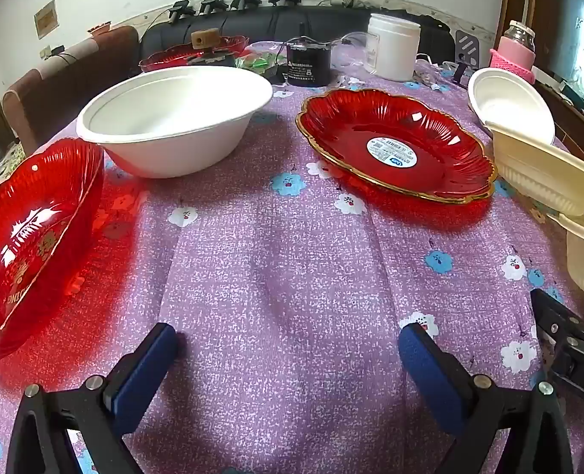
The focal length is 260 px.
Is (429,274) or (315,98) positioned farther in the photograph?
(315,98)

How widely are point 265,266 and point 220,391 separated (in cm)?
6.4

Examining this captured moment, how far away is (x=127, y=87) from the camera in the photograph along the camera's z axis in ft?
0.578

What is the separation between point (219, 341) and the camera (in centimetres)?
10.5

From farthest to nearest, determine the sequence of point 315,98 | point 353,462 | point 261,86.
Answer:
point 315,98 > point 261,86 > point 353,462

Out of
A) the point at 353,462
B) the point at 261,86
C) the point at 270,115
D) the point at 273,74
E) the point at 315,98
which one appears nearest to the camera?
the point at 353,462

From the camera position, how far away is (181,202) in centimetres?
15.8

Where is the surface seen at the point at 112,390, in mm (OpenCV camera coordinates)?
(-54, 45, 55)

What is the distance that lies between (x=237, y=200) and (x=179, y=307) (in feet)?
0.243

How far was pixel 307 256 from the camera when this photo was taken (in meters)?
0.134

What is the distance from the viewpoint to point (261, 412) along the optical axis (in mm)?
86

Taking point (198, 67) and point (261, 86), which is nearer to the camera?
point (261, 86)

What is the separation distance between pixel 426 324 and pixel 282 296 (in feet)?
0.234

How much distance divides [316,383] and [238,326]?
0.042 meters

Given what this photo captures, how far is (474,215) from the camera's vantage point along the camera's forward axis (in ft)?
0.504

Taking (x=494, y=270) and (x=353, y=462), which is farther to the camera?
(x=494, y=270)

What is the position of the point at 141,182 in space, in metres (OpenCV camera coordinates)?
(-0.111, -0.041, 0.170)

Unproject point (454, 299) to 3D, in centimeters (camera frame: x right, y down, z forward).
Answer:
(8.6, 3.2, 11.7)

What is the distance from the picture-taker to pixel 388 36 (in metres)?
0.282

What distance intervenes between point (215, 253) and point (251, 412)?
81mm

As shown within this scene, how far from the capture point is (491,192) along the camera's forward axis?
0.440ft

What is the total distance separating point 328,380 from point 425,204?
12.7 cm

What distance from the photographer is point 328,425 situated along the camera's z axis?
83mm
